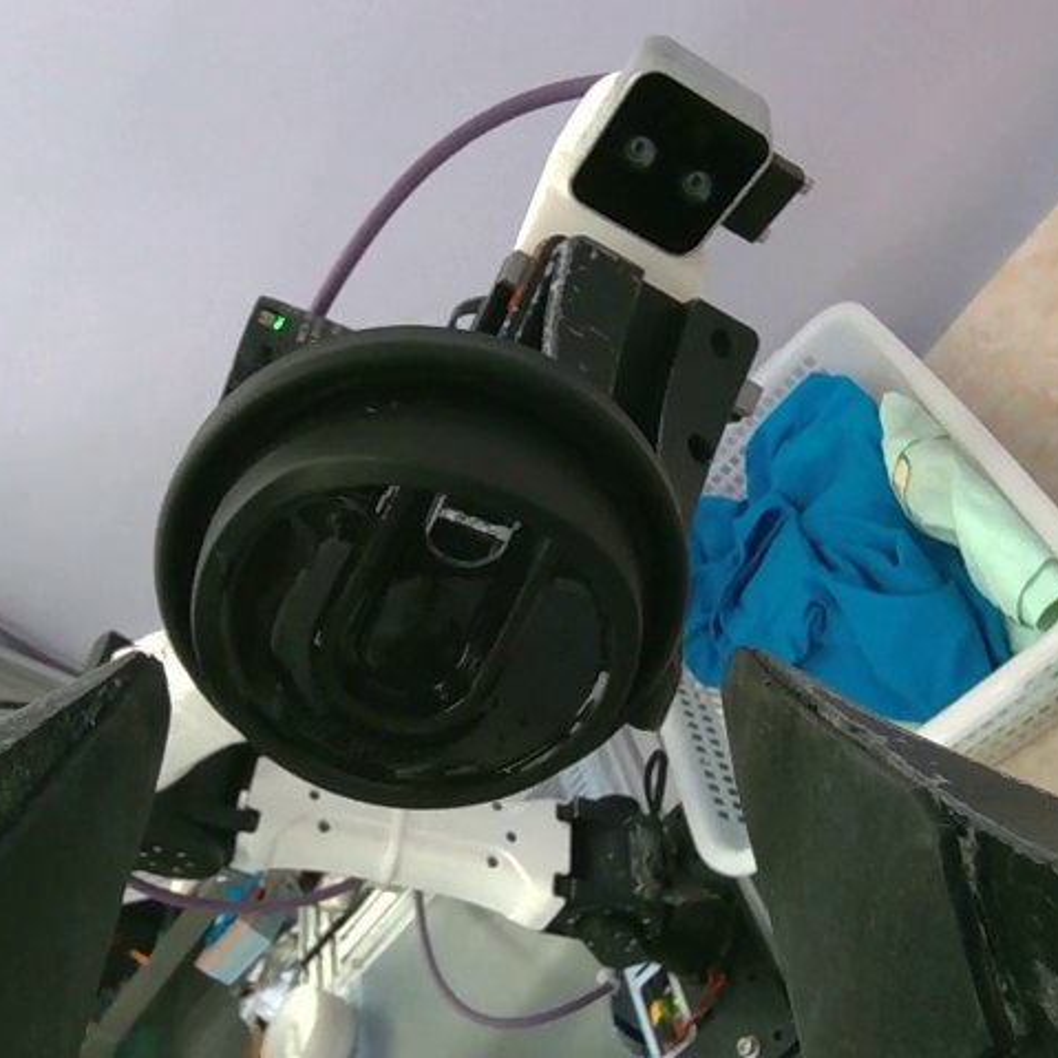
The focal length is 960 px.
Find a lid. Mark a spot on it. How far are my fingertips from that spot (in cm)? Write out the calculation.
Where the fingertips would meet: pixel (445, 666), depth ≈ 14.9 cm
Lid: pixel (422, 564), depth ≈ 13.9 cm
Forward = object depth - fingertip depth = 13.9 - 14.9 = -1.0 cm
Right of the fingertips ≈ -0.3 cm
Down from the fingertips ≈ -1.6 cm
Distance = √(forward² + right² + down²) = √((-1.0)² + (-0.3)² + (-1.6)²) = 1.9 cm
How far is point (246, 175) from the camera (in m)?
0.659
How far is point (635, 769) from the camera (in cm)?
78.7
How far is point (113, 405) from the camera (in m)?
0.727
